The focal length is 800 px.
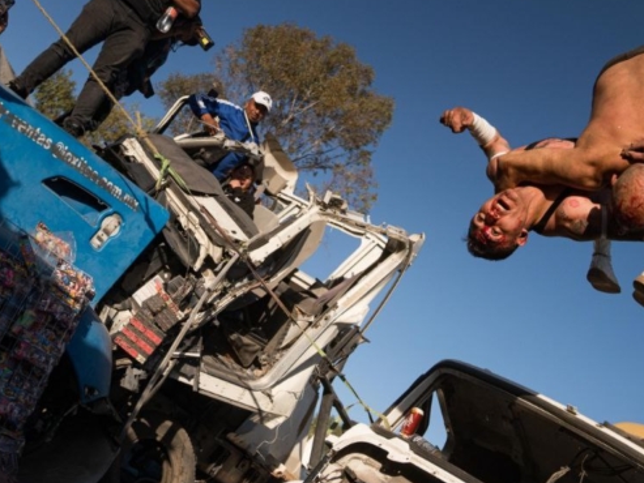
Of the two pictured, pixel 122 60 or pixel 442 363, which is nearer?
pixel 442 363

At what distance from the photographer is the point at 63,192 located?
5271 mm

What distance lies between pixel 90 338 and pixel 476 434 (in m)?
2.84

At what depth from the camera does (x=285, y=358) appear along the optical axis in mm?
7073

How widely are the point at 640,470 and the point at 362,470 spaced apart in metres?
1.68

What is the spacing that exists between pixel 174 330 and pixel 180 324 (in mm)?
69

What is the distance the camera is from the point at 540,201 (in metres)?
3.58

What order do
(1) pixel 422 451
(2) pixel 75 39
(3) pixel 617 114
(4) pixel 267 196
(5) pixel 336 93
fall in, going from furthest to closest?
(5) pixel 336 93 > (4) pixel 267 196 > (2) pixel 75 39 > (1) pixel 422 451 > (3) pixel 617 114

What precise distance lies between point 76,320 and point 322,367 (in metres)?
2.22

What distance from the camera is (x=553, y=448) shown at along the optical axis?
5413mm

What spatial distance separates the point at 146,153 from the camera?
6.61 metres

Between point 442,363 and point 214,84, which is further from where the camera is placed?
point 214,84

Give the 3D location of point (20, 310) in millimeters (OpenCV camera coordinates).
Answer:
(-1698, 388, 4620)

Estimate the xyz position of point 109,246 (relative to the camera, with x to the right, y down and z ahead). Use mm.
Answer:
(-1440, 33, 5533)

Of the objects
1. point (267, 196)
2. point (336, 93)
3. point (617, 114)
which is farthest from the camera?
point (336, 93)

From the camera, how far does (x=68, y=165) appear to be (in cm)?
524

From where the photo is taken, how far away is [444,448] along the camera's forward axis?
20.0 feet

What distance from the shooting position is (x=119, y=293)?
5.89 m

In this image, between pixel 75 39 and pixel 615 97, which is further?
pixel 75 39

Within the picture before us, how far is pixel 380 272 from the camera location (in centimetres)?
753

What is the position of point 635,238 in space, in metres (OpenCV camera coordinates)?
(1.38, -0.01, 3.47)

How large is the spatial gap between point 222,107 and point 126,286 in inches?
101

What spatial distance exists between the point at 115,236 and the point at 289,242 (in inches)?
70.1
